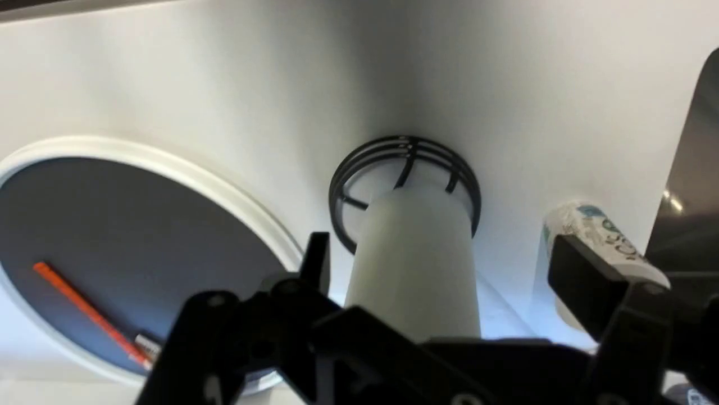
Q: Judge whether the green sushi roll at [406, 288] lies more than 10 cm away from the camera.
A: Green sushi roll not found
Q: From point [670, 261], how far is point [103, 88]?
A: 80.5 cm
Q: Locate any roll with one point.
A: [419, 264]
